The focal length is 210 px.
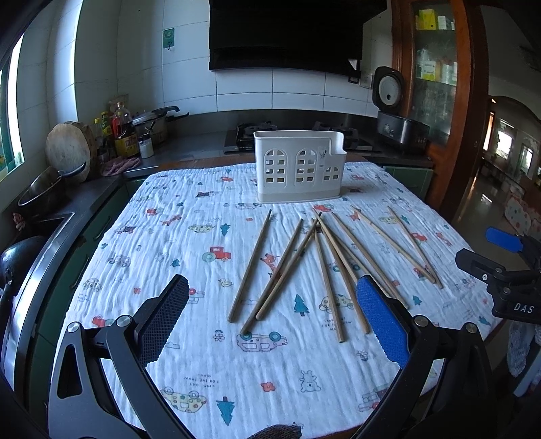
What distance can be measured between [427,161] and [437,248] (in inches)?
34.13

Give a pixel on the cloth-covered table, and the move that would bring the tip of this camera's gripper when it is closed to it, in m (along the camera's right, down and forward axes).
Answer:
[169,243], offset (-0.180, 0.009, 0.202)

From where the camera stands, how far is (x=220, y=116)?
1086mm

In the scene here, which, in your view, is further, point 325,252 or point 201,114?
point 201,114

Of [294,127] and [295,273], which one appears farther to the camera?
[294,127]

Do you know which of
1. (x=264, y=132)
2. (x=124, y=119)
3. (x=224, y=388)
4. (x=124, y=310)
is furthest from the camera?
(x=124, y=119)

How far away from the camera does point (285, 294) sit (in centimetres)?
25.9

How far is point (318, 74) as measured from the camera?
40.45 inches

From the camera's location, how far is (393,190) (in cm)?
51.4

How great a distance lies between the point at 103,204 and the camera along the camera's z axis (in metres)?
0.561

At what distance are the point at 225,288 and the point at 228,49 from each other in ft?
3.857

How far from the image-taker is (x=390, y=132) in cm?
95.5

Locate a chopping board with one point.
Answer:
(69, 149)

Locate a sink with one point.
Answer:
[49,228]

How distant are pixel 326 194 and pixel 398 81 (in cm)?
116.2

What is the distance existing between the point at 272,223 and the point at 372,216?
0.686ft

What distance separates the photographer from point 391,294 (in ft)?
0.798

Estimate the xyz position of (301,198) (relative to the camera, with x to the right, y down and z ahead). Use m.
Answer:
(0.062, -0.044, 0.446)

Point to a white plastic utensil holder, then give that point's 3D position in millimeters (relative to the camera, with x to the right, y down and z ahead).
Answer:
(299, 167), at (54, -101, 405)

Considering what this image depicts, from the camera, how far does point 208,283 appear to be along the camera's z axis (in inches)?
10.60

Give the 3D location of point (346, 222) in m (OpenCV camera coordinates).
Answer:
(0.140, 0.007, 0.384)

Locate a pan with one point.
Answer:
(44, 189)
